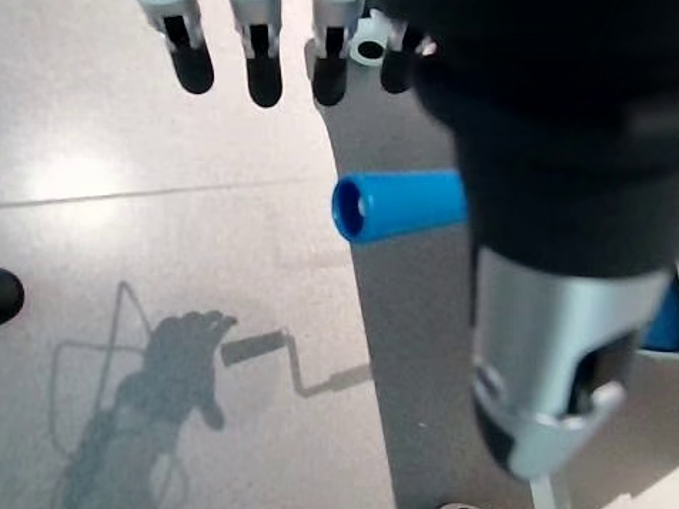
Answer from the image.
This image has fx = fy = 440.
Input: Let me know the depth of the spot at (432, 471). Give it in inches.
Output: 25.4 in
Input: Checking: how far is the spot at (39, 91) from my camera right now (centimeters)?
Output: 52.7 cm
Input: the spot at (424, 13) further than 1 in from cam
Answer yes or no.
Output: yes
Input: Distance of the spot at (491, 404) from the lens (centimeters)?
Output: 8.4 cm
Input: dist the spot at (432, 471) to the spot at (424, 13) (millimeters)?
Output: 688 mm
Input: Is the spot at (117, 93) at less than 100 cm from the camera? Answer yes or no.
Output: yes
